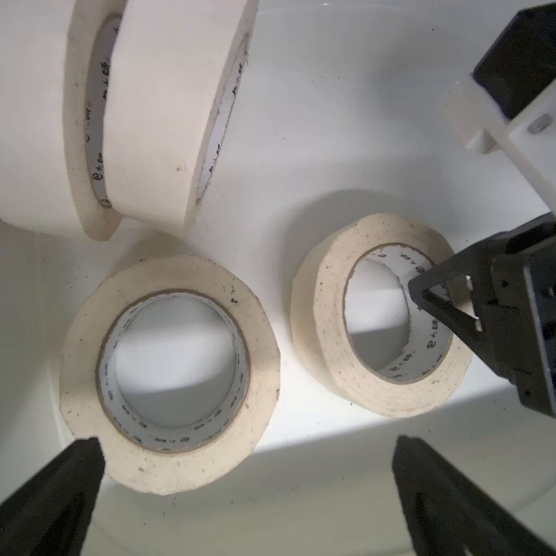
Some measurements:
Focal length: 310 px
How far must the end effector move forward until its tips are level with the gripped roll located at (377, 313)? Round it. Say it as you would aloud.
Thirteen centimetres.

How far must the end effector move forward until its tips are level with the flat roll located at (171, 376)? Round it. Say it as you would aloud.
Nine centimetres.

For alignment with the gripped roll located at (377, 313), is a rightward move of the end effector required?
Yes.

